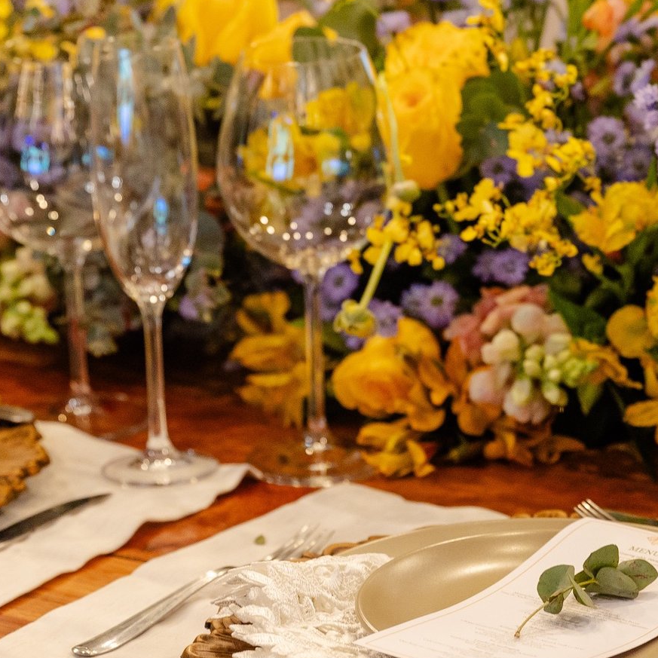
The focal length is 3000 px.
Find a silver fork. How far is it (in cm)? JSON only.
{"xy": [188, 591], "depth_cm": 144.8}
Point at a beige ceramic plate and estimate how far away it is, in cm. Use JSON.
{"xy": [530, 534], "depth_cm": 142.6}
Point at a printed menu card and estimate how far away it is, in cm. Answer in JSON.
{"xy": [578, 625], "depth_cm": 131.7}
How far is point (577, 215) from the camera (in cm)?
160.6
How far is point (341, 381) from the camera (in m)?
1.676
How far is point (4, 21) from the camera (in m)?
1.837
